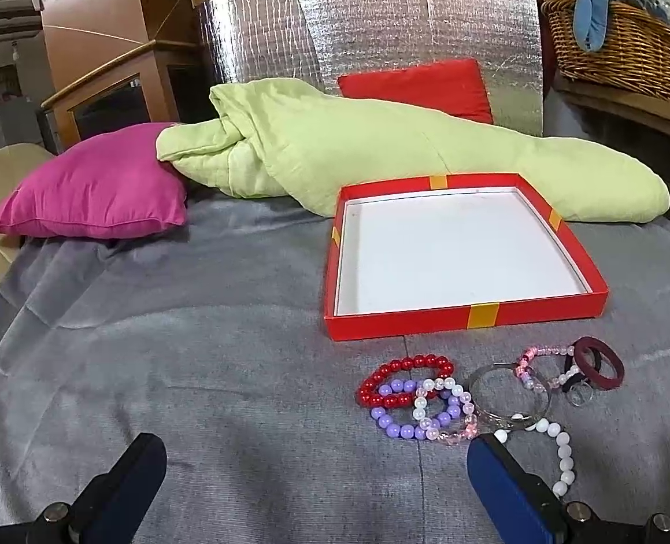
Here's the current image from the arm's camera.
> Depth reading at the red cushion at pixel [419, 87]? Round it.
88 cm
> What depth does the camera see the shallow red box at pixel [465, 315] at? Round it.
28 cm
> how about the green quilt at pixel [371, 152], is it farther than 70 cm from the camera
no
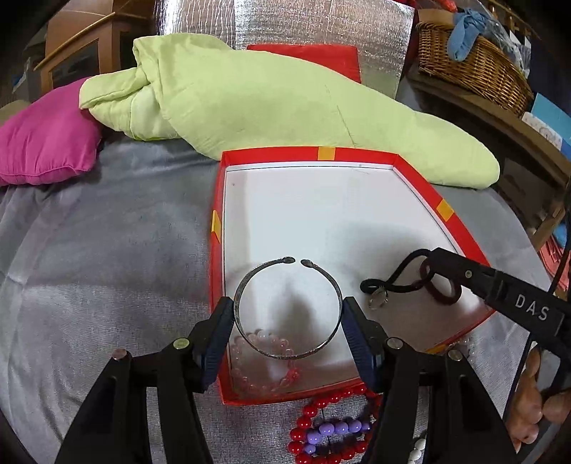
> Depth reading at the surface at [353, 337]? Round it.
9 cm
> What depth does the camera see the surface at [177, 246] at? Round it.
19 cm
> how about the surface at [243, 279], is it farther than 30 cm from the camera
no
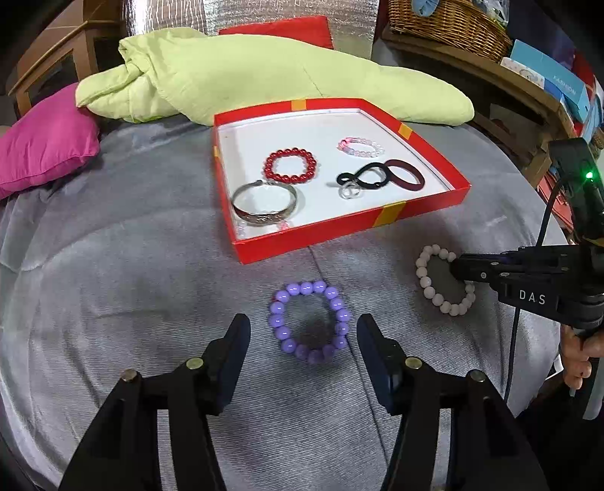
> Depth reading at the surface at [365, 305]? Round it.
16 cm
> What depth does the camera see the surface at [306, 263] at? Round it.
18 cm
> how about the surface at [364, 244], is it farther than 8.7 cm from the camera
yes
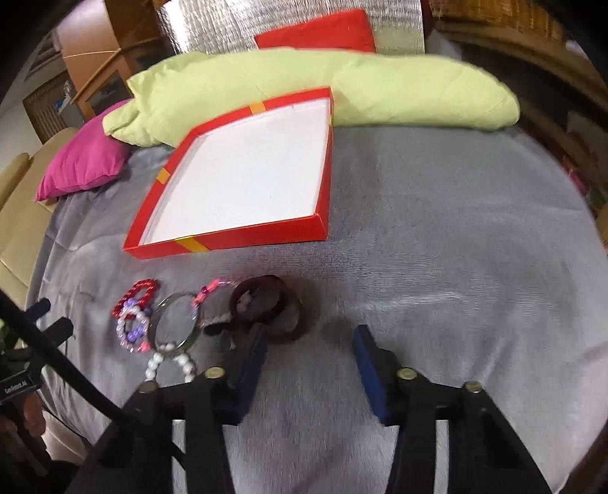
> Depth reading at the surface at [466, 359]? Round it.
12 cm
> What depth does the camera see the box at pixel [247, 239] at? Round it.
19 cm
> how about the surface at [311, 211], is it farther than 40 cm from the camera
no
